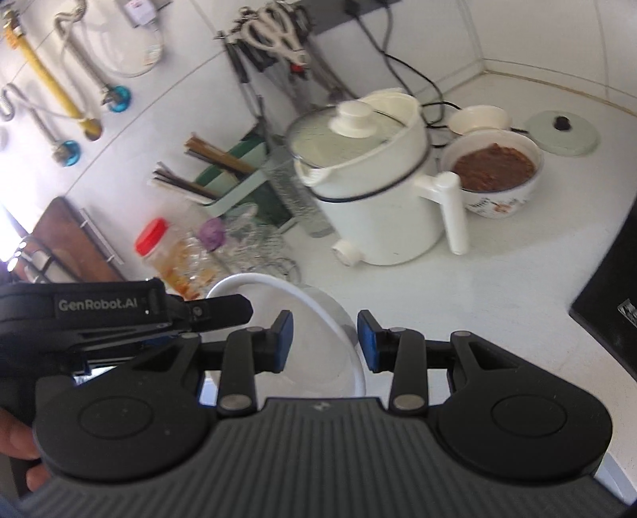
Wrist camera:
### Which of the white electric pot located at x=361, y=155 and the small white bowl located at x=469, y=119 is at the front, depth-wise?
The white electric pot

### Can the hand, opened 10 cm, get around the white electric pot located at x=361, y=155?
No

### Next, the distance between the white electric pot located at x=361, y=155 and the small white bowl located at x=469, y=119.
About 29.9 cm

